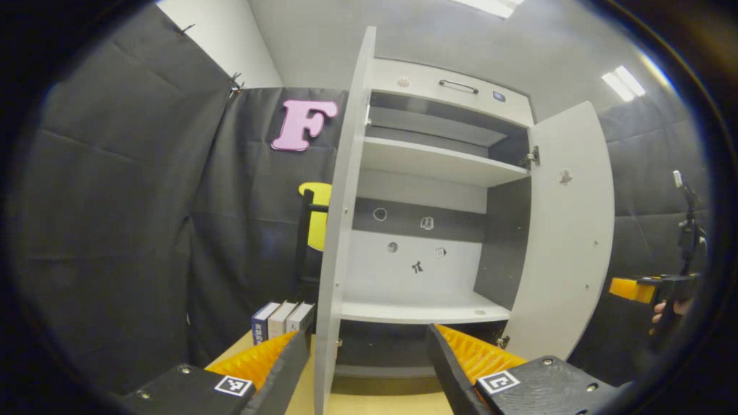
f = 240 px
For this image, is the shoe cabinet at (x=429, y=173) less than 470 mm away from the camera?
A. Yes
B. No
B. No
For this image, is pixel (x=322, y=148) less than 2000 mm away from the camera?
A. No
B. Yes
B. Yes
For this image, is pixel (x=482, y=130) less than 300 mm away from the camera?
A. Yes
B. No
B. No
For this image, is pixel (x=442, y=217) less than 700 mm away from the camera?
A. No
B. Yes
A. No
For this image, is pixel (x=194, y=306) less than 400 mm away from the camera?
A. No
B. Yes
A. No
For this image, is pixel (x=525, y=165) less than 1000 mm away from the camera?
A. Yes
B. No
A. Yes
